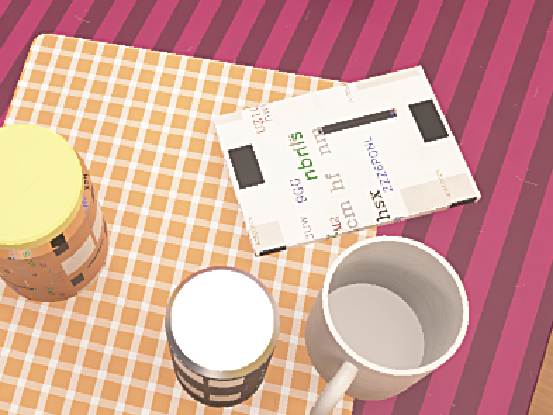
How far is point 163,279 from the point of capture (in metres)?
0.580

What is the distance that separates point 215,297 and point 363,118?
0.241 m

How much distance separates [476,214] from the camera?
0.620 m

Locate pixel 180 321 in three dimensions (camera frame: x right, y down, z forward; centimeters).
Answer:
(-5.5, 6.5, 44.6)

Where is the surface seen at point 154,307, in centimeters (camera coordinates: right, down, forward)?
(-9.0, 7.4, 57.2)

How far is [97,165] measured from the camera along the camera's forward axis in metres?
0.611

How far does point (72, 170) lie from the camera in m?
0.470

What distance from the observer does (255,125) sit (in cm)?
62.4

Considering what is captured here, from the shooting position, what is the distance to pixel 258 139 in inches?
24.39

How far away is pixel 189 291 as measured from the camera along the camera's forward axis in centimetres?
45.3

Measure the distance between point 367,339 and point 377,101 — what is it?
0.190 metres

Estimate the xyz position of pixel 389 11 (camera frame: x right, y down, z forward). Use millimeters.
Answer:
(95, -167, 685)

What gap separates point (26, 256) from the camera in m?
0.466

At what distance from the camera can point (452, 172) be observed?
2.038 ft
